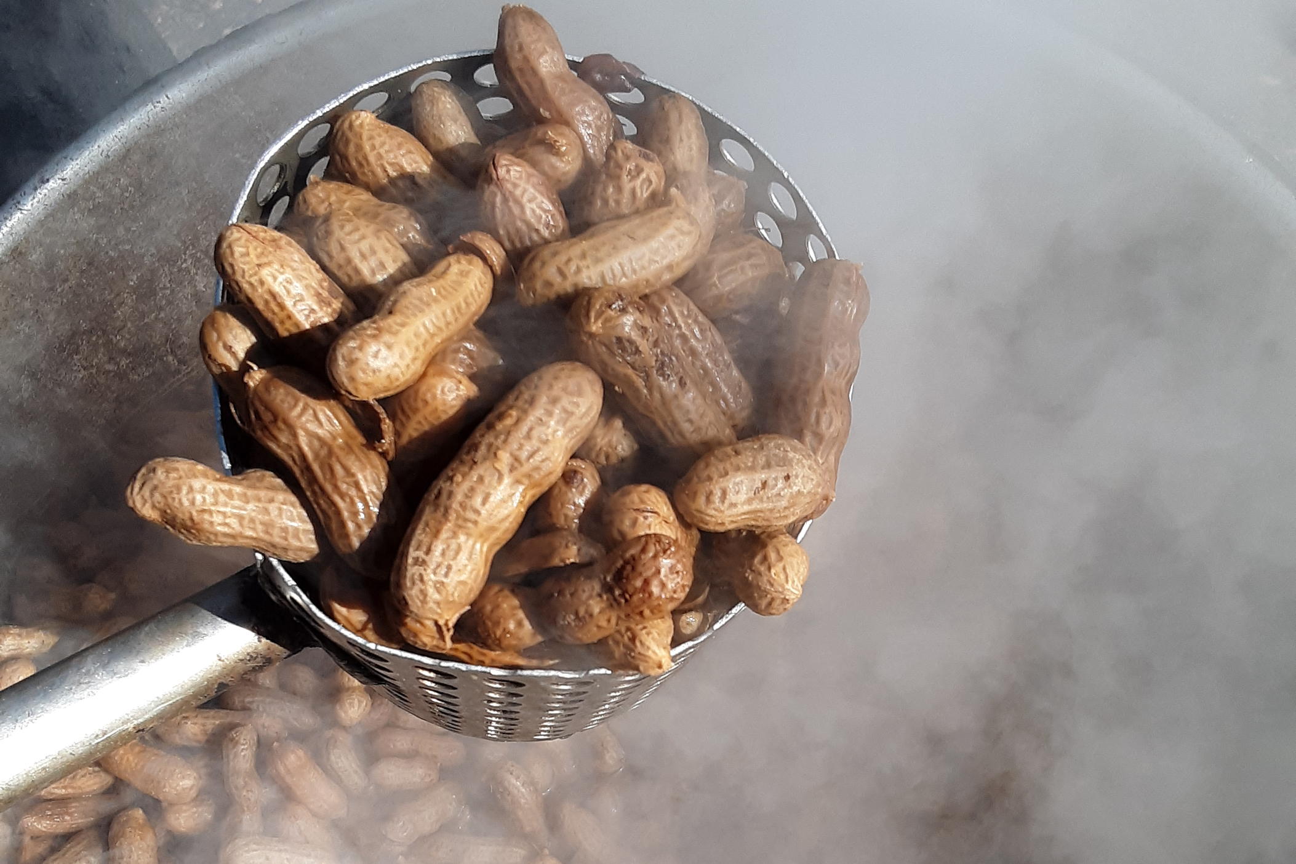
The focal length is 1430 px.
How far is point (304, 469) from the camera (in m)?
0.31
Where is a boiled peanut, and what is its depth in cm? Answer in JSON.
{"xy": [490, 495], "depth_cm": 29.9}
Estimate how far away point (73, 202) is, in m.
0.38
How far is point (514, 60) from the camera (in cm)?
36.5
